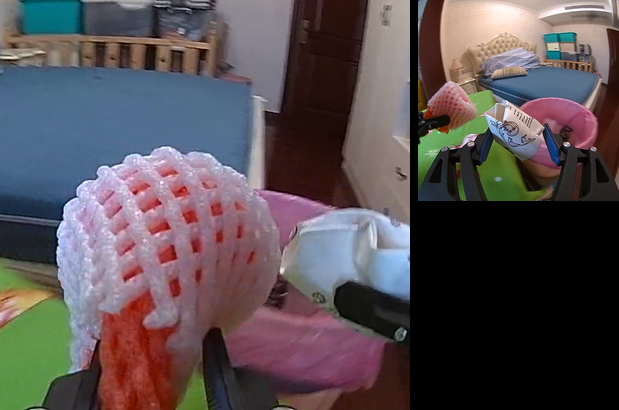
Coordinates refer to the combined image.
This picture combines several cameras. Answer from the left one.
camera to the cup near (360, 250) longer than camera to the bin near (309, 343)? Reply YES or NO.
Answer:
NO
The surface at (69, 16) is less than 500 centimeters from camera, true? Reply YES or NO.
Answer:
YES
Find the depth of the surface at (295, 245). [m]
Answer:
It's roughly 0.187 meters from the lens.
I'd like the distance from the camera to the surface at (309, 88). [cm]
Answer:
Somewhere near 363.2 centimeters.
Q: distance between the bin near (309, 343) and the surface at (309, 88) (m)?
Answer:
About 3.688 meters apart.
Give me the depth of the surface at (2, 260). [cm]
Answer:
It's about 78.3 centimeters away.
